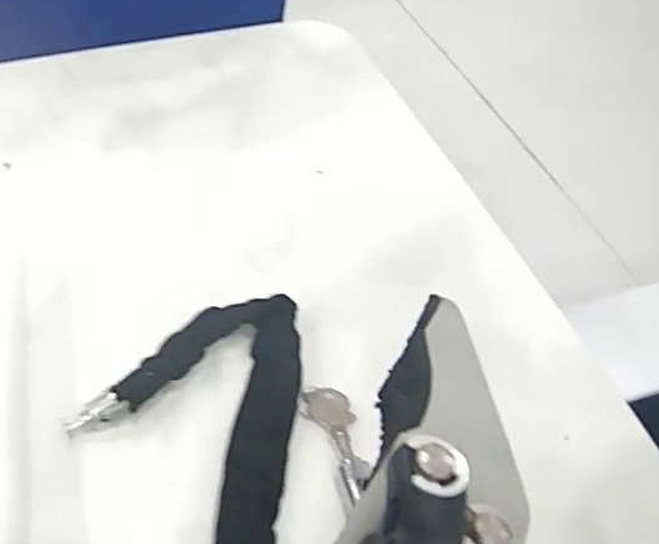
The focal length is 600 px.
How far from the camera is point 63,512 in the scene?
0.299m

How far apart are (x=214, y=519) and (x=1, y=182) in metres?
0.317

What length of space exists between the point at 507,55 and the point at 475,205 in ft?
4.825

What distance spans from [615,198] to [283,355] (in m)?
1.332

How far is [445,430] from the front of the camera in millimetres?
102

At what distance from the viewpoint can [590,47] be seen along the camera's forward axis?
191.4 cm

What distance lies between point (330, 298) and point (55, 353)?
190 millimetres

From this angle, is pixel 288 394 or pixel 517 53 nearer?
pixel 288 394

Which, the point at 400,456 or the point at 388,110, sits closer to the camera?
the point at 400,456

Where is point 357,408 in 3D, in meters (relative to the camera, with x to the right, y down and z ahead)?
(0.016, 0.081, 0.380)

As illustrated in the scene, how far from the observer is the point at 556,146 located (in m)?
1.617

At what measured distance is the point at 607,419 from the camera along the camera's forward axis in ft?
1.344

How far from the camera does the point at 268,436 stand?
344mm

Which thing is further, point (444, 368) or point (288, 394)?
point (288, 394)

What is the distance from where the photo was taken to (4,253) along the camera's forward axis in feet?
1.172

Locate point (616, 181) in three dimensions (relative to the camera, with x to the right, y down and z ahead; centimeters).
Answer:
(61.5, -20.2, 157.3)

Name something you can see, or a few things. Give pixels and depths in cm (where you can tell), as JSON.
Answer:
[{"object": "chain", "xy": [252, 447]}, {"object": "key", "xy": [331, 408], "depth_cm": 37.5}]

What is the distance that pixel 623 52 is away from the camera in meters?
1.927
